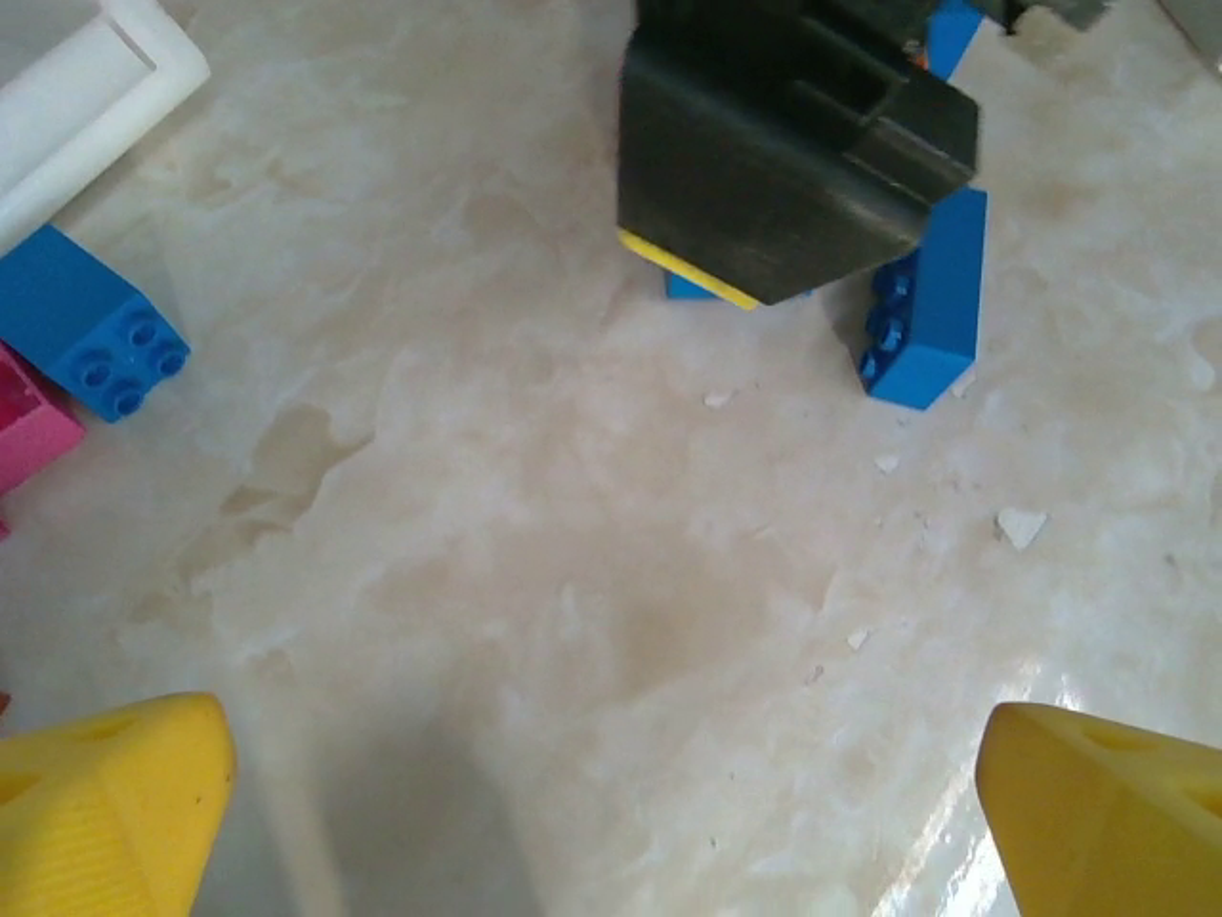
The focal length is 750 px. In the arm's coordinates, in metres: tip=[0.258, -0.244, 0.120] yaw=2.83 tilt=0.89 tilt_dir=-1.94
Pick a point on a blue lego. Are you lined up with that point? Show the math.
Blue lego: at (927, 295)
Where the gripper would land if lowered straight down: (572, 776)
Error right in the picture ≈ 0.097 m
Error up in the picture ≈ 0.127 m
Picture right, in the arm's axes = (cos(yaw), sin(yaw)) = (cos(2.83), sin(2.83)) = (-0.952, 0.307)
Picture up, in the arm's axes = (-sin(yaw), cos(yaw)) = (-0.307, -0.952)
Move = error right × picture right + error up × picture up = 0.097 × (-0.952, 0.307) + 0.127 × (-0.307, -0.952) = (-0.131, -0.091) m
Goal = tip + move = (0.258, -0.244) + (-0.131, -0.091) = (0.127, -0.335) m
Length of the move = √((-0.131)² + (-0.091)²) = 0.160 m
Lined up (within 0.02 m)? 0.160 ≥ 0.02, so no
